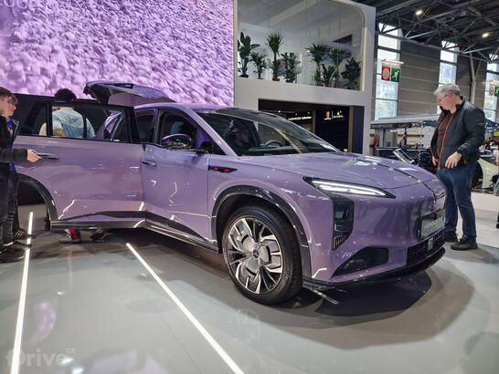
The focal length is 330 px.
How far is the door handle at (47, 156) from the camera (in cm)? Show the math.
Edge pixels: (38, 154), (58, 157)
Actual span: about 19.9 cm
Span in the image = sqrt((58 - 38)^2 + (157 - 154)^2) = 20 px
Depth = focal length * actual span / span in the image = 330 * 19.9 / 20 = 328.3 cm
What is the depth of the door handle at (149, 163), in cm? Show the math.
Edge pixels: (141, 161), (157, 164)
Actual span: about 15.6 cm
Span in the image = sqrt((157 - 141)^2 + (164 - 161)^2) = 16 px
Depth = focal length * actual span / span in the image = 330 * 15.6 / 16 = 321.8 cm
